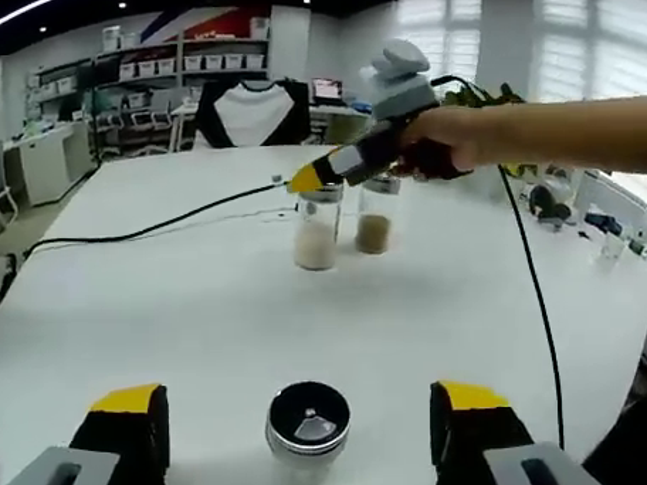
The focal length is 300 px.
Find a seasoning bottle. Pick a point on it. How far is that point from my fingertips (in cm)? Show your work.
Where the fingertips would meet: at (296, 372), depth ≈ 12.4 cm
Seasoning bottle: at (379, 199), depth ≈ 40.4 cm
Forward = object depth - fingertip depth = 40.4 - 12.4 = 28.0 cm
Right of the fingertips ≈ 11.1 cm
Down from the fingertips ≈ -13.2 cm
Distance = √(forward² + right² + down²) = √(28.0² + 11.1² + (-13.2)²) = 32.9 cm
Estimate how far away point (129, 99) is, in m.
3.650
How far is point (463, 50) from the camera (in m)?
2.209
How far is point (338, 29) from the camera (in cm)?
410.5
